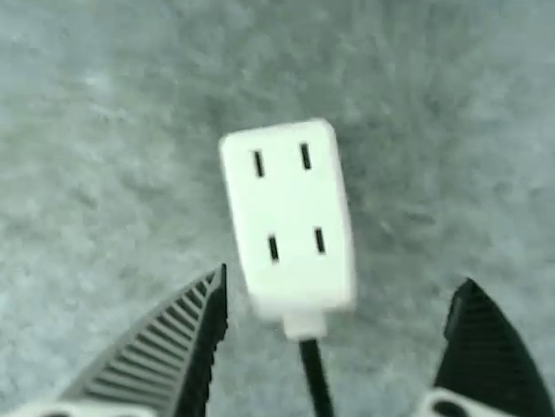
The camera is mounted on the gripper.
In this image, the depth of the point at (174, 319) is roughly 99 millimetres.
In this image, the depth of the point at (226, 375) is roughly 158 millimetres.
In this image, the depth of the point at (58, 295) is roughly 139 millimetres.
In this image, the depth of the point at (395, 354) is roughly 153 millimetres.
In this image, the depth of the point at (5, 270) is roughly 133 millimetres.
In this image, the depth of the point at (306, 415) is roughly 173 millimetres.
